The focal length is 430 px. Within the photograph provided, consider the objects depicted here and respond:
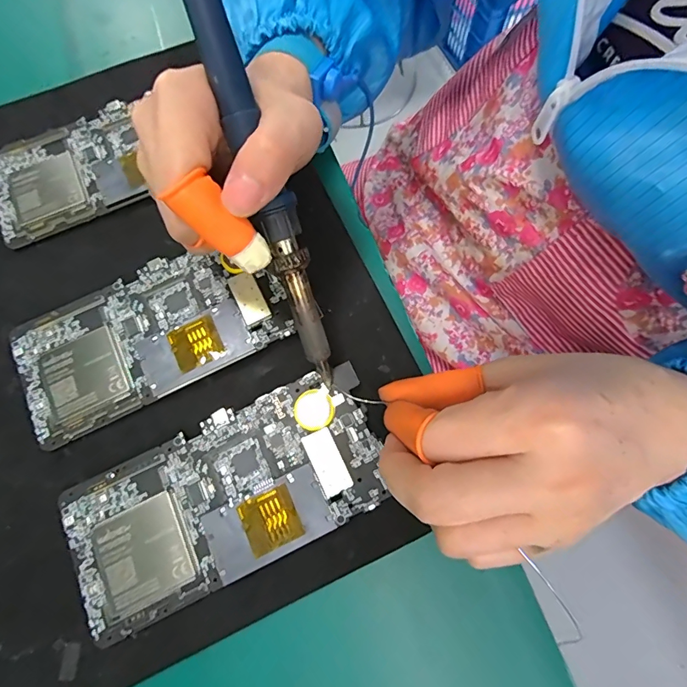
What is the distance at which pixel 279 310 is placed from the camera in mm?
233

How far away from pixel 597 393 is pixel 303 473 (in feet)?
0.424

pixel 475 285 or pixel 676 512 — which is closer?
pixel 676 512

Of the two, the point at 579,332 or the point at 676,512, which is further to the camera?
the point at 579,332

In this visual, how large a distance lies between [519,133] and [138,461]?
1.008 feet

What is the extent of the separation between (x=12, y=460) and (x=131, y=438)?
62 mm

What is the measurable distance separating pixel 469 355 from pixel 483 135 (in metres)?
0.170

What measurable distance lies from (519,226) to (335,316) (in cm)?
15.7

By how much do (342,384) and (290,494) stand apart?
58 millimetres

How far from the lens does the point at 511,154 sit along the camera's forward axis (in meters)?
0.286

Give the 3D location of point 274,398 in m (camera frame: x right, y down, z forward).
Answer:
(-0.035, 0.028, 0.219)

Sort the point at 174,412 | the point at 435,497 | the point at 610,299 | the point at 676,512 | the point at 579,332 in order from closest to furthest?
the point at 435,497
the point at 676,512
the point at 174,412
the point at 610,299
the point at 579,332

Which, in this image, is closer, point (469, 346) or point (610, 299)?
point (610, 299)

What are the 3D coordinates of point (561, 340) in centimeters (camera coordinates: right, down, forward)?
(16.6, -0.2, 32.7)

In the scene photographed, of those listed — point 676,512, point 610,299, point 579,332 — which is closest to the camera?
point 676,512

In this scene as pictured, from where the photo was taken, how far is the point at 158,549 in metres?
0.197

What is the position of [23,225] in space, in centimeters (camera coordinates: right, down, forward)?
(-18.6, -6.9, 25.0)

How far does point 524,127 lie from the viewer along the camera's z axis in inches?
11.32

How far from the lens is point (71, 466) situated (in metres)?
0.216

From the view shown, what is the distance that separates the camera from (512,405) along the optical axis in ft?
0.474

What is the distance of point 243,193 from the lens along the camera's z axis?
6.50 inches

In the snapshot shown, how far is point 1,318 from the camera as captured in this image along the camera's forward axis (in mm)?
241

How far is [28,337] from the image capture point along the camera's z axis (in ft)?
0.761
